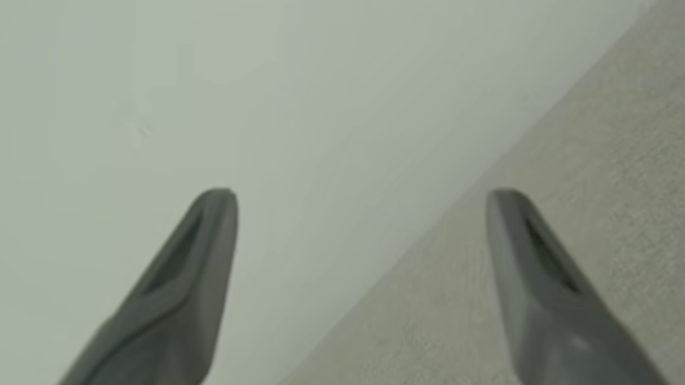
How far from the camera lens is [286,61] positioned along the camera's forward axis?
0.644 metres

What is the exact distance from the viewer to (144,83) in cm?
68.3

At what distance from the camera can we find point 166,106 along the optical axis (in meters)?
0.695

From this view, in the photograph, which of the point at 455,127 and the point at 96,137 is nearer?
the point at 455,127

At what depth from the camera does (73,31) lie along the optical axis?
2.161ft

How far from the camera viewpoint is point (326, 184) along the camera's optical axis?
726mm

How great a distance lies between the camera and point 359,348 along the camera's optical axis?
500 millimetres

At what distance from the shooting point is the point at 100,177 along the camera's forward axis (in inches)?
30.27

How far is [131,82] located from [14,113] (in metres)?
0.160

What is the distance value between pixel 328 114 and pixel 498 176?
0.272 meters

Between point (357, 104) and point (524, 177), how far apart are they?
0.945 feet

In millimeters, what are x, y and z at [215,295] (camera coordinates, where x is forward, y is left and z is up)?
(95, 19, -15)

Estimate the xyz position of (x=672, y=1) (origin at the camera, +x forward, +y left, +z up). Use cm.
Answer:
(36.1, -19.5, 11.3)

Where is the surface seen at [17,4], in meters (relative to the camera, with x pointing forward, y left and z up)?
(0.651, 0.337, 0.196)

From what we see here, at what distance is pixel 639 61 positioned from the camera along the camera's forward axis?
0.355 metres

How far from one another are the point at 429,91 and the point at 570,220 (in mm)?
339

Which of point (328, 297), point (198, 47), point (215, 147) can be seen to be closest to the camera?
point (198, 47)

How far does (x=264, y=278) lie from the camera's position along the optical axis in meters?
0.828

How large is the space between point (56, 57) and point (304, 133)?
27.9cm

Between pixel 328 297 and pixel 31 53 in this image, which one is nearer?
pixel 31 53

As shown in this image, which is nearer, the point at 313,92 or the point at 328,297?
the point at 313,92

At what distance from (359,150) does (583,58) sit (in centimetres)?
24.8

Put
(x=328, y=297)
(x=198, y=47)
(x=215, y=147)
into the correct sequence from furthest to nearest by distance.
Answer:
(x=328, y=297), (x=215, y=147), (x=198, y=47)
